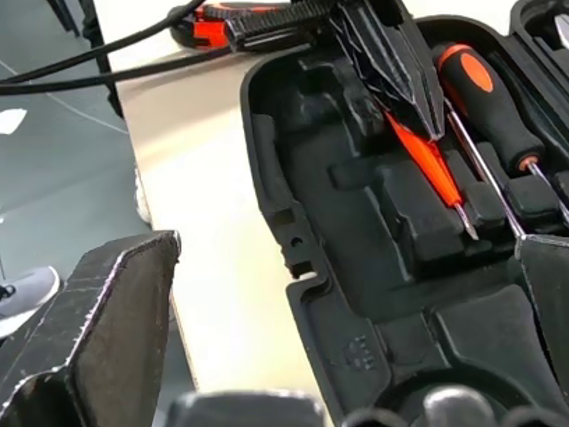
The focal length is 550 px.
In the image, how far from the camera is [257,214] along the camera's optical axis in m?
0.26

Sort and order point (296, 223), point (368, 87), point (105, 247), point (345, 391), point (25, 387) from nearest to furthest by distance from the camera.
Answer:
point (25, 387) < point (105, 247) < point (345, 391) < point (296, 223) < point (368, 87)

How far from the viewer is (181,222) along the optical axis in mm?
257

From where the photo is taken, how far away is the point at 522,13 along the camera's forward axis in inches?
11.59

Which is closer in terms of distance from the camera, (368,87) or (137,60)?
(368,87)

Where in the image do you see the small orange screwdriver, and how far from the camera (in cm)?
[431,166], 23.6 cm

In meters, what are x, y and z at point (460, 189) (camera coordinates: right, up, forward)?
(0.075, 0.010, 0.231)

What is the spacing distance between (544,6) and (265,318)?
0.23 metres

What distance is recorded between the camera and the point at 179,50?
1.134ft

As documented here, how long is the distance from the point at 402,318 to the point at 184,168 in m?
0.14

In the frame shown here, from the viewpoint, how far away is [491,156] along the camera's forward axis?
242 millimetres

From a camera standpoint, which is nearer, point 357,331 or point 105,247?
point 105,247

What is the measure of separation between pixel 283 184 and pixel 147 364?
0.16m

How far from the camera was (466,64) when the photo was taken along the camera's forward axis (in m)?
0.27

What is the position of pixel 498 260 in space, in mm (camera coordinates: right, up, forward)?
(87, -19, 219)

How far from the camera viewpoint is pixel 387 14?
0.833 feet

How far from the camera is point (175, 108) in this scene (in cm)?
31.1

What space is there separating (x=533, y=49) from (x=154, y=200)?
7.82 inches
